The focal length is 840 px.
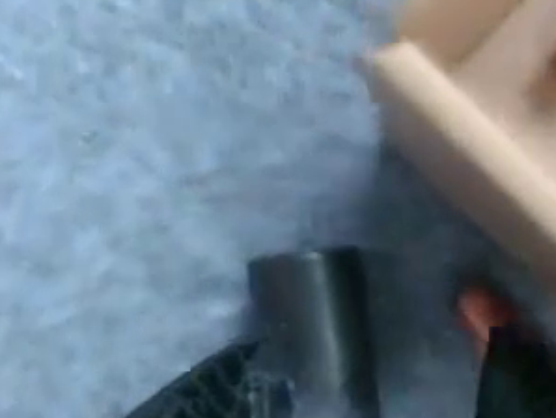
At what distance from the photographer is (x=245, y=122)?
14.3 cm

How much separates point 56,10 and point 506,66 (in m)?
0.077

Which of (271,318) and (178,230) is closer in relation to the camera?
(271,318)

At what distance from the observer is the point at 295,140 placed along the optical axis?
0.142 metres

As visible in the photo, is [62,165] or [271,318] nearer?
[271,318]

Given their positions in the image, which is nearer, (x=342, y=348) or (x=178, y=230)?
(x=342, y=348)

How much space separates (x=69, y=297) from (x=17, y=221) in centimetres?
1.6

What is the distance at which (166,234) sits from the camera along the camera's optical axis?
14.4 centimetres

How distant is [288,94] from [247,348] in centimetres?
4.5

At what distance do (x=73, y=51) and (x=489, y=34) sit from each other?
71 millimetres

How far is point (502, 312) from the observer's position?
0.432 feet

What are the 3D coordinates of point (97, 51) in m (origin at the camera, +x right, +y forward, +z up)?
(-0.031, 0.148, 0.027)

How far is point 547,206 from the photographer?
8.6 cm

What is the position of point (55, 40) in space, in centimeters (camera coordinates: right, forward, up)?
(-3.8, 14.9, 2.9)

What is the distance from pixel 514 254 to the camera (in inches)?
5.28

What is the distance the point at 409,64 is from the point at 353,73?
0.053m

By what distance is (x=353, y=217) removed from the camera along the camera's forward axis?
14.0 centimetres

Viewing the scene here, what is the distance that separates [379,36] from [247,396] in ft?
0.213

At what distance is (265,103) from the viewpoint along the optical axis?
0.470 feet

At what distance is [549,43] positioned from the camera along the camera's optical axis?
0.135 metres

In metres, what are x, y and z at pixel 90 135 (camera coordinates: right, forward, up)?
(-0.032, 0.147, 0.013)
